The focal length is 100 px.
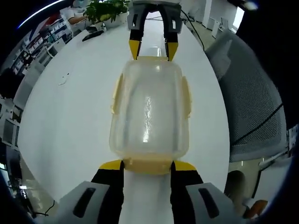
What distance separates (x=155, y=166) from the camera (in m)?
0.110

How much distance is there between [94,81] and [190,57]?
34.8 centimetres

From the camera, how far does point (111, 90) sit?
0.246 m

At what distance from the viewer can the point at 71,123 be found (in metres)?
0.215

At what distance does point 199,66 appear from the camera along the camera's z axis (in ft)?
0.907

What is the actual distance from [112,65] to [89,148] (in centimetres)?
26.1

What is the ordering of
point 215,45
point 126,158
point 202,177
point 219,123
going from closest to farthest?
1. point 126,158
2. point 202,177
3. point 219,123
4. point 215,45

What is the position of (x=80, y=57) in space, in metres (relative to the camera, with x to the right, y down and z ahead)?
(-0.334, -0.287, 0.345)

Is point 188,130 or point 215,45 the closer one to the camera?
point 188,130

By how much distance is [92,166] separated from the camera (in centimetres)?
17.5

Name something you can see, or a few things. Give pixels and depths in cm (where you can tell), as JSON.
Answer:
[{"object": "grey mesh chair", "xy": [249, 93]}, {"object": "green plant", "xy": [105, 8]}, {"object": "clear container", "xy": [149, 112]}, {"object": "white round table", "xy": [70, 107], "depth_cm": 23.5}]

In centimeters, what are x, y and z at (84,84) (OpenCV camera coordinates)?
(-21.0, -10.2, 26.5)

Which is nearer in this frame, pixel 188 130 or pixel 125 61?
pixel 188 130

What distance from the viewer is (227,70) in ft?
0.804

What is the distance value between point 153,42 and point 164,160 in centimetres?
43.3

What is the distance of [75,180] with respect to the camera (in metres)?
0.157

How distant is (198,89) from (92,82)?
31.6 centimetres

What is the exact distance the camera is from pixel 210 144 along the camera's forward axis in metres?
0.184
